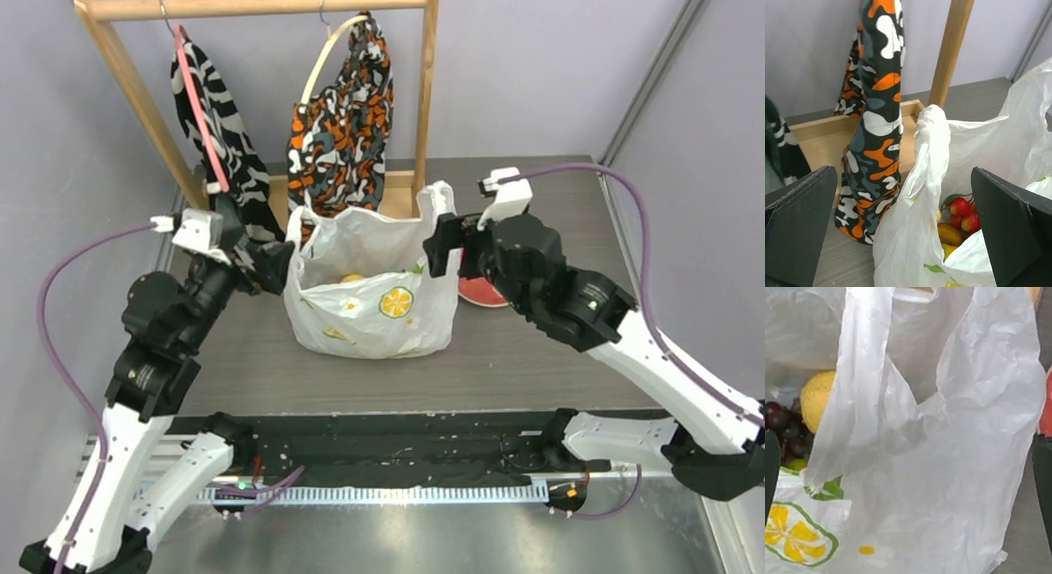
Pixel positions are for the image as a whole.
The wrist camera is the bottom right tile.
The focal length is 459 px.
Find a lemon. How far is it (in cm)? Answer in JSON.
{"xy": [818, 395], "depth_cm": 42.7}
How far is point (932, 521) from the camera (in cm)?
30.6
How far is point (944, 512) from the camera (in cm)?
29.9
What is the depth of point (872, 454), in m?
0.210
